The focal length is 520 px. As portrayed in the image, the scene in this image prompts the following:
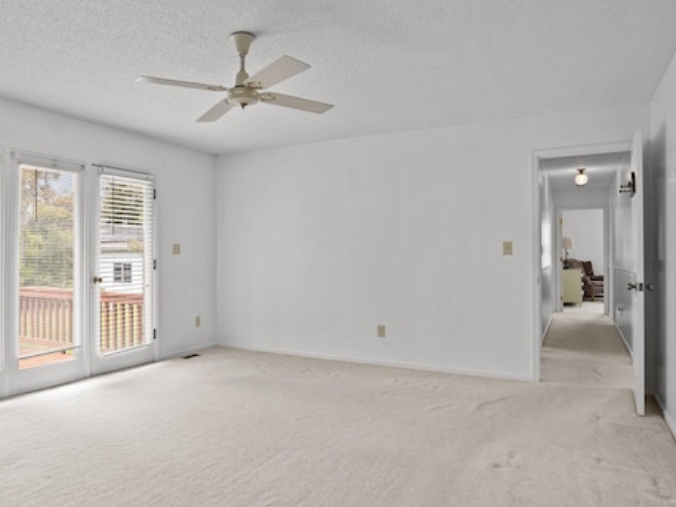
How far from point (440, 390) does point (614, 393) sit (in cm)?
133

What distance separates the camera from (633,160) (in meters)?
4.10

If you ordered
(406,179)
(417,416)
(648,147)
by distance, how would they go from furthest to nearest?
(406,179) → (648,147) → (417,416)

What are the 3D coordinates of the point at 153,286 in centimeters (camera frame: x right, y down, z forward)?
(-192, 34, 523)

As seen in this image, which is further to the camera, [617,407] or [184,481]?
[617,407]

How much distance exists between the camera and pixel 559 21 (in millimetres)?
2849

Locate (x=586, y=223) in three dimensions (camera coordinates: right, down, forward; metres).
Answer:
(5.99, -0.73, 13.34)

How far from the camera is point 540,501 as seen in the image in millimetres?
2439

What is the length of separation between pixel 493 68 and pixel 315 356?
3.39 m

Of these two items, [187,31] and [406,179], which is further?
[406,179]

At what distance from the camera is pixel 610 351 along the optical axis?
6193 mm

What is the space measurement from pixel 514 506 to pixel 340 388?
2.12 m

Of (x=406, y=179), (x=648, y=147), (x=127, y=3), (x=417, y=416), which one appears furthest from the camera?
(x=406, y=179)

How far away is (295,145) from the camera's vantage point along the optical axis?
18.9ft

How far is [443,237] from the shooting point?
16.7 feet

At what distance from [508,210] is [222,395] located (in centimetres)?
297

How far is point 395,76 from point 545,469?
100 inches

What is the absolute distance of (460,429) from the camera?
3.40 m

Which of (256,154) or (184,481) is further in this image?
(256,154)

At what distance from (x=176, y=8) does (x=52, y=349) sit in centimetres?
309

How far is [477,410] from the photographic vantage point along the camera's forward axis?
3.81m

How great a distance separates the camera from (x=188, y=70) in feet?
10.8

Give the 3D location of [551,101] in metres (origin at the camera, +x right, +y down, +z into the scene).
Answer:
(1.68, -1.22, 4.34)
